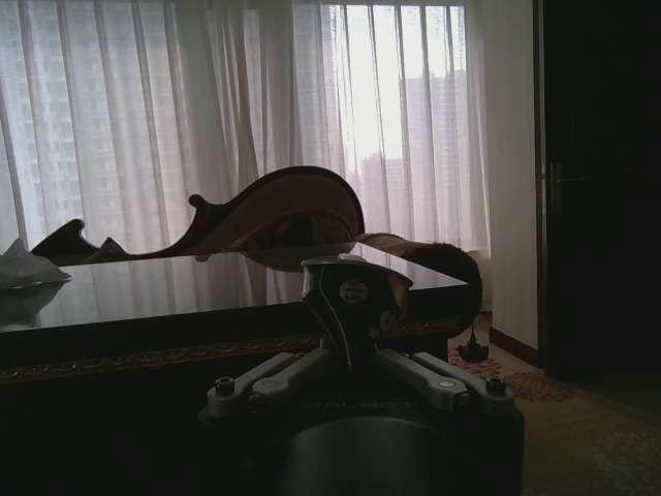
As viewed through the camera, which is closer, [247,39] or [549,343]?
[549,343]

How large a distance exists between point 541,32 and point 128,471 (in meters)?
2.048

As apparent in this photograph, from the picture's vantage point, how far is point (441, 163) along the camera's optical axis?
2.716 m

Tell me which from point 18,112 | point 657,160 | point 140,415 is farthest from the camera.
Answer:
point 18,112

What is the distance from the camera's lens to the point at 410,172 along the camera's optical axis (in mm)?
2668

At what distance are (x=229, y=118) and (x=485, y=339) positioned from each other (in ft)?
6.723

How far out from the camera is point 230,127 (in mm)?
2484

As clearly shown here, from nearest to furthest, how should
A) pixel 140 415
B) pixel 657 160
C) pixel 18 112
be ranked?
1. pixel 140 415
2. pixel 657 160
3. pixel 18 112

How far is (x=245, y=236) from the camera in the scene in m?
1.749

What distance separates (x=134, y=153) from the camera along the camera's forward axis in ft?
7.847

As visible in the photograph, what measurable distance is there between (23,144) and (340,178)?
1.846 m

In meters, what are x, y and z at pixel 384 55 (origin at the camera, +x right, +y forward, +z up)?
(0.378, 2.586, 1.263)

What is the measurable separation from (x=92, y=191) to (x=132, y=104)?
56.7 cm

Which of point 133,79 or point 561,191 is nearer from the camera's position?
point 561,191

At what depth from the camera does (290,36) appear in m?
2.493

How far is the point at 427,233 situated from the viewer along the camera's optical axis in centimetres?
270.9

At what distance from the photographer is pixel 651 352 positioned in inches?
71.87

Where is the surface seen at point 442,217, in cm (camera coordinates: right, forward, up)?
(79.6, 275.4, 22.9)

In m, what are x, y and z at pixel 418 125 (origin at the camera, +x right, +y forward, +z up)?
(0.611, 2.652, 0.827)

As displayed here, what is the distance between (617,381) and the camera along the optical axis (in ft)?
5.807

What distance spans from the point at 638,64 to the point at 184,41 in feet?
7.578

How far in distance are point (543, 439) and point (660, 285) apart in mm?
966

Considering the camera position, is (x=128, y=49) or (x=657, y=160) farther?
(x=128, y=49)
